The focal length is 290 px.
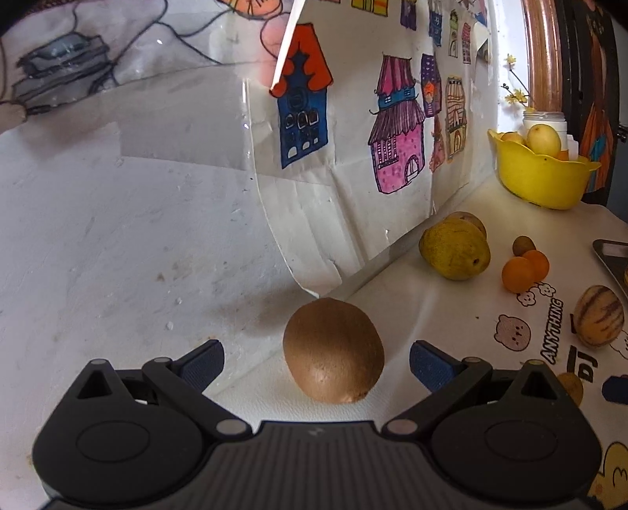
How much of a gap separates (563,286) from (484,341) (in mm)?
142

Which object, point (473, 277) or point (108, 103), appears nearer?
point (108, 103)

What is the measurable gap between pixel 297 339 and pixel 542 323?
205 mm

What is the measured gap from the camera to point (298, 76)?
0.13 meters

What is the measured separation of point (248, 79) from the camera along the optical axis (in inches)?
4.45

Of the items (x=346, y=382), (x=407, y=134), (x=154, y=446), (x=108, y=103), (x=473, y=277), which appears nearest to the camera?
(x=154, y=446)

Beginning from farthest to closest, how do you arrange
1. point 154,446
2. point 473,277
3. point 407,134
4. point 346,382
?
1. point 473,277
2. point 407,134
3. point 346,382
4. point 154,446

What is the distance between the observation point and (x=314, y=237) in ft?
0.54

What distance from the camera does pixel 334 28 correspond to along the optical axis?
0.12 metres

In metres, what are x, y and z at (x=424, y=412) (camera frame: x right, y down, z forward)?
(0.028, 0.036, 0.065)

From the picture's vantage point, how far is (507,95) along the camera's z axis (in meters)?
0.37

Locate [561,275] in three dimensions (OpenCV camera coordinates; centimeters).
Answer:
(26.7, 0.3, 23.5)

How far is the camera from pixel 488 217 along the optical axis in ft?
1.14

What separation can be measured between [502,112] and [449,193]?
1.013 feet

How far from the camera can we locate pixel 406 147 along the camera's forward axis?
0.714ft

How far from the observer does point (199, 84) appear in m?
0.10

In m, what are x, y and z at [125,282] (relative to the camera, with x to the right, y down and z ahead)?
(-0.085, 0.004, 0.109)

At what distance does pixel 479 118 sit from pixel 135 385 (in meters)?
0.52

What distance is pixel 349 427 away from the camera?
0.06 metres

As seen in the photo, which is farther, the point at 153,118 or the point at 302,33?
the point at 302,33

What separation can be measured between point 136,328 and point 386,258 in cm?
21.1

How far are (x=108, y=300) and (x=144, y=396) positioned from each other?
53 millimetres

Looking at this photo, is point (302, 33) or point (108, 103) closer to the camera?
point (108, 103)
